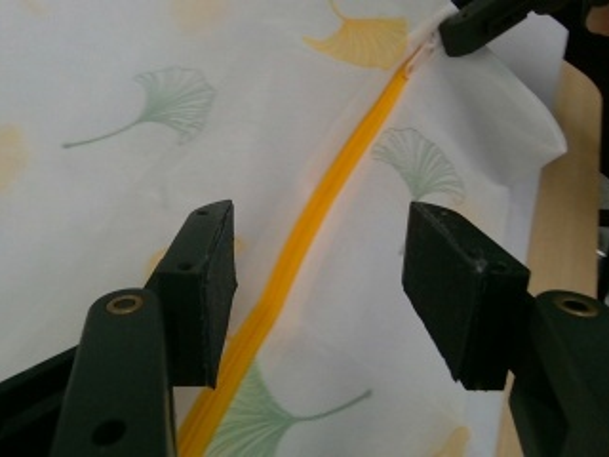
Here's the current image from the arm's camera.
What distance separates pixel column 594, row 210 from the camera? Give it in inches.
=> 12.1in.
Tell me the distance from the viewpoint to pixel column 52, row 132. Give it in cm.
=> 15.6cm.
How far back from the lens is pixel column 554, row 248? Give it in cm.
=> 26.7cm.
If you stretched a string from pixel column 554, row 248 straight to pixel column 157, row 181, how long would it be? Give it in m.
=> 0.241m.
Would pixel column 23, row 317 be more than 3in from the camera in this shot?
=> Yes.
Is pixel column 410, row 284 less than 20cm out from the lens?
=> Yes.
